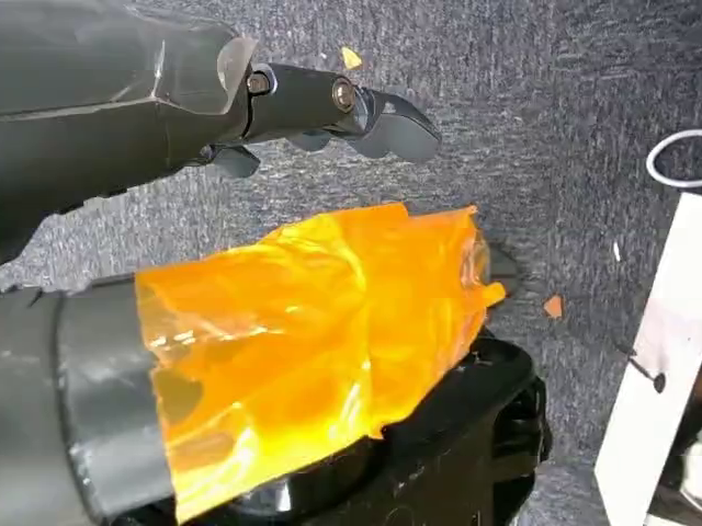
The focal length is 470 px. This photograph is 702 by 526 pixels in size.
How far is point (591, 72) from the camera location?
601mm

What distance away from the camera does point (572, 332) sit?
26.44 inches

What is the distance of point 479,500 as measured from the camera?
24.7cm

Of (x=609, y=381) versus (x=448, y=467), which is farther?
(x=609, y=381)

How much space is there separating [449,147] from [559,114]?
144 mm

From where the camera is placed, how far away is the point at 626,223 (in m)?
0.623

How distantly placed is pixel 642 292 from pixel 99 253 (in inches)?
37.53

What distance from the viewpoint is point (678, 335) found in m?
0.528

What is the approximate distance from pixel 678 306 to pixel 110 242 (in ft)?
3.085

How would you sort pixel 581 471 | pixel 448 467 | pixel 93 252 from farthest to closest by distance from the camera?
pixel 93 252
pixel 581 471
pixel 448 467

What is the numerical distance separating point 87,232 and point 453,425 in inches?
36.91

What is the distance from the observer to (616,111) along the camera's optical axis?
60.1 centimetres

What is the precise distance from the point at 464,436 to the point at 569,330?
1.662 ft

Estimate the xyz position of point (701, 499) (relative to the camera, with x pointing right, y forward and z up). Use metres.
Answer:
(0.392, 0.548, -0.266)

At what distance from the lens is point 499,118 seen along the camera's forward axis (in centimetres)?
64.7

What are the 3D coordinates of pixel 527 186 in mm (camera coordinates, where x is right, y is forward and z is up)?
(237, 652, 103)

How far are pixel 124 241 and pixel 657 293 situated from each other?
35.17 inches

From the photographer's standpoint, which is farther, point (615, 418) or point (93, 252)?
point (93, 252)

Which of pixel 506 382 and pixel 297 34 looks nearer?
pixel 506 382

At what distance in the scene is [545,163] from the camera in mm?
639

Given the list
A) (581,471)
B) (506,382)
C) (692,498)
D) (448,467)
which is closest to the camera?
(448,467)

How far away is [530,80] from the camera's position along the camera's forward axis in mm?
626

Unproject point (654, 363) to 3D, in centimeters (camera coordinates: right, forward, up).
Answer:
(35.6, 57.3, -11.9)
